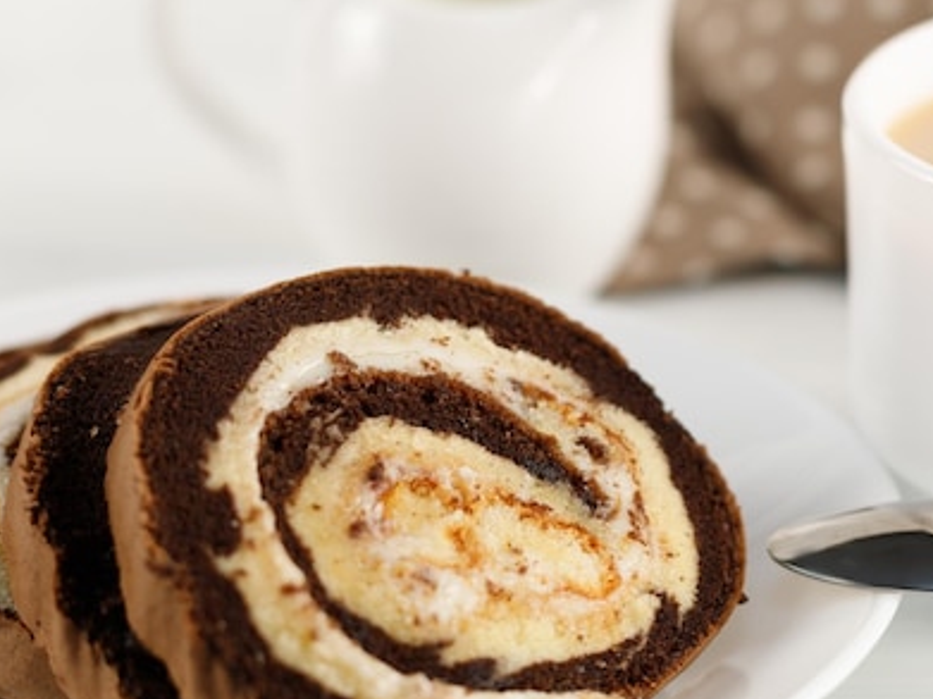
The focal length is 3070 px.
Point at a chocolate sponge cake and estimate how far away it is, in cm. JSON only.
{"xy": [414, 540], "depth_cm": 38.7}
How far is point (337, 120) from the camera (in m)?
0.505
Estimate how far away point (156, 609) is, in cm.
36.6
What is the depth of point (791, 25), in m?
0.553
